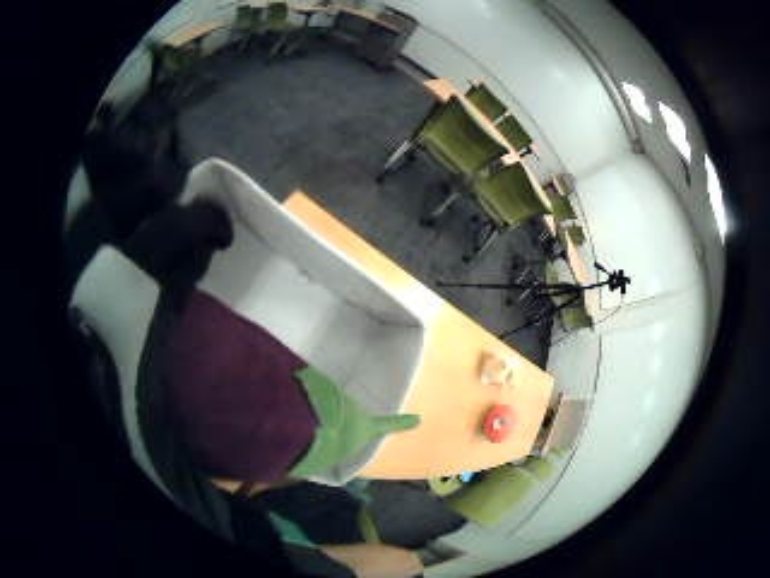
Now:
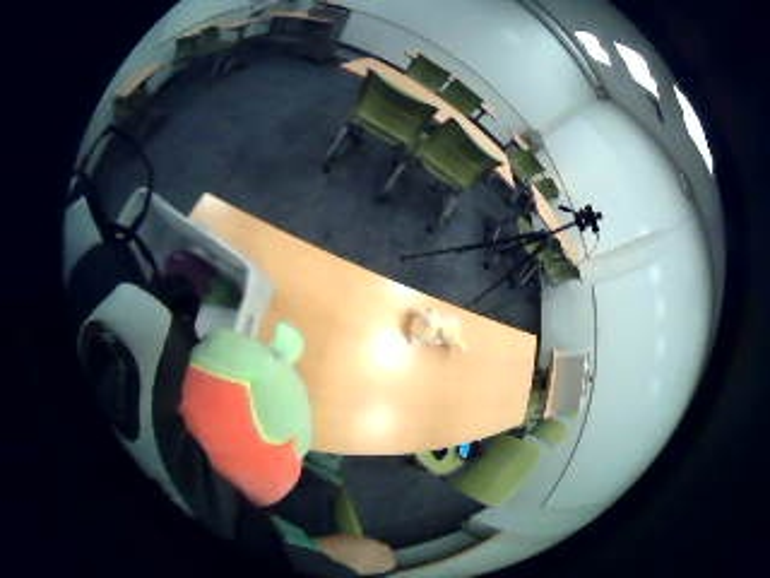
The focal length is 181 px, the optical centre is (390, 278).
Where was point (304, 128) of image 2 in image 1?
[363, 131]
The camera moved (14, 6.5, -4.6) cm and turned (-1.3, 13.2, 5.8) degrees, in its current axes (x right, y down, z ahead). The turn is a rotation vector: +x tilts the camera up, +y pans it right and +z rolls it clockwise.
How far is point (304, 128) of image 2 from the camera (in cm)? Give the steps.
Same point in image 1: (363, 131)
Lens distortion: too large to triangulate
Depth ~ 154.3 cm
